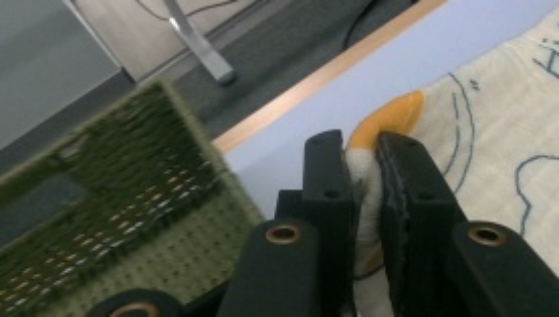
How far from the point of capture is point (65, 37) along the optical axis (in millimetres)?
1457

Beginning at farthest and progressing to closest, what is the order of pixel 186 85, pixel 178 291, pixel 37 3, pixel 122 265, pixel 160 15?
pixel 160 15
pixel 186 85
pixel 37 3
pixel 122 265
pixel 178 291

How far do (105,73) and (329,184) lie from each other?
5.378 feet

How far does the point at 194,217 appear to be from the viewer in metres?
0.370

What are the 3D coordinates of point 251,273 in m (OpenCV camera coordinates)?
(-0.004, 0.017, 0.066)

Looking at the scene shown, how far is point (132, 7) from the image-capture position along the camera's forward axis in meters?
1.986

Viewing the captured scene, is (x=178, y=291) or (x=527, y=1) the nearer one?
(x=178, y=291)

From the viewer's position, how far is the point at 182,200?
1.240ft

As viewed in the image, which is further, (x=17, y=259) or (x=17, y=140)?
(x=17, y=140)

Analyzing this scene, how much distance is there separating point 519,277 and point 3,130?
1743mm

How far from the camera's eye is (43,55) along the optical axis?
4.787ft

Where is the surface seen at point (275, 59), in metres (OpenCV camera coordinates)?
(-0.009, -0.332, 1.506)

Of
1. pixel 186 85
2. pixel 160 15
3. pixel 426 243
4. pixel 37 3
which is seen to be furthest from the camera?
pixel 160 15

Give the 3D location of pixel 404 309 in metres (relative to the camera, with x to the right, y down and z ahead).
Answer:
(0.025, 0.030, 0.083)

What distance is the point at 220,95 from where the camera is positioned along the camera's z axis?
147.3 centimetres

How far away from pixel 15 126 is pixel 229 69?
72.2cm

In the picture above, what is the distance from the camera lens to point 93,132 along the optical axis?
30.5cm

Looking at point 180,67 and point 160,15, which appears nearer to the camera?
point 180,67

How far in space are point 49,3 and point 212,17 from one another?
574mm

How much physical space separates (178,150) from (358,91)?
0.168 m

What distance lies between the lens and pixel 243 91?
145.6cm

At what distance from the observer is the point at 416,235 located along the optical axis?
0.079 m

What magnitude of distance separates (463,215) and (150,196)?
311mm
